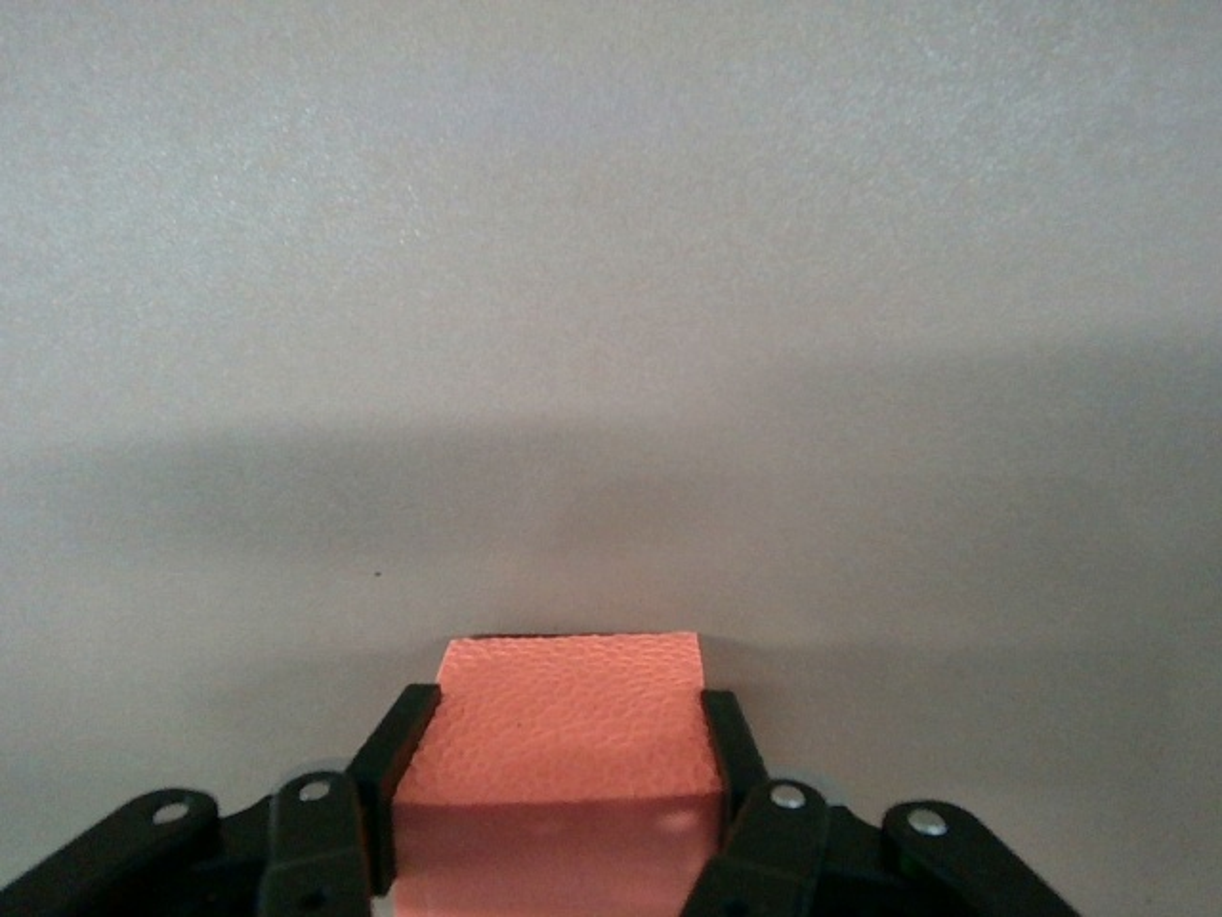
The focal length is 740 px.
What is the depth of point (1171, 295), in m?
0.148
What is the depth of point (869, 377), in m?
0.157
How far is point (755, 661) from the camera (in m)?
0.173
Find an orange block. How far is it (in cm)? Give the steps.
Position in the image: (562, 784)
Edges: (407, 774), (716, 774)
Apparent size = 716 - 407 = 309 px
Physical size ~ 5.3 cm
Depth = focal length * physical size / apparent size = 740 * 5.3 / 309 = 12.7 cm
